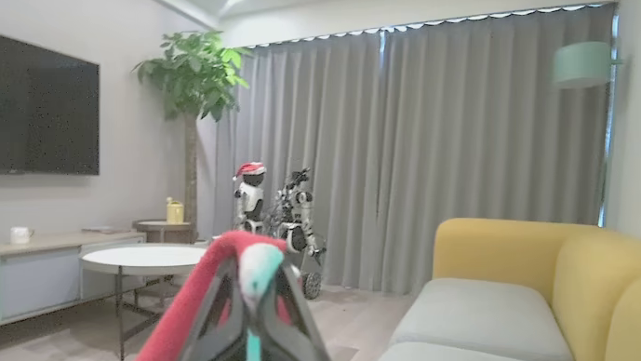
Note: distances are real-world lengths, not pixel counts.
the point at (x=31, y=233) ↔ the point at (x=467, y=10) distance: 332cm.
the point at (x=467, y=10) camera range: 368cm.
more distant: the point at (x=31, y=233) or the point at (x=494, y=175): The point at (x=494, y=175).
